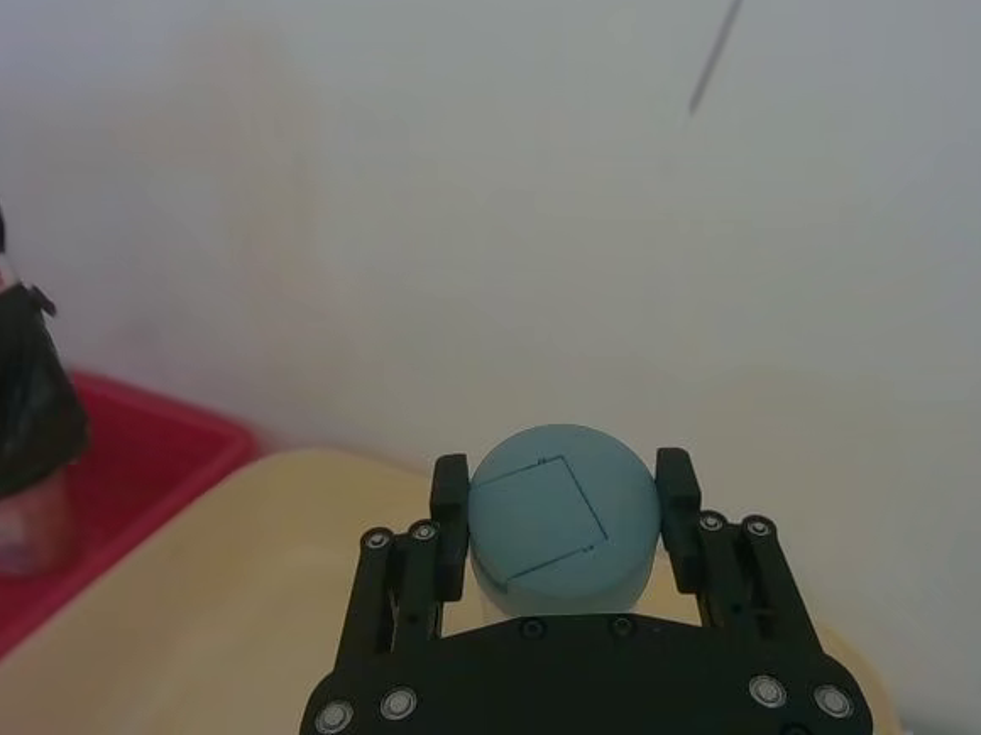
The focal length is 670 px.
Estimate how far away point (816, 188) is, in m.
0.268
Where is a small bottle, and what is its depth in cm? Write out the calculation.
Pixel: (562, 521)
Opposite edges: (469, 522), (660, 516)
Apparent size = √((660 − 469)² + (522 − 516)²) = 191 px
Actual size ≈ 4.6 cm
Depth = focal length × actual size ÷ apparent size = 670 × 4.6 ÷ 191 = 16.1 cm
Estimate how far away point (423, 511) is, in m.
0.385
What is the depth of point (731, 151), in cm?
27.3
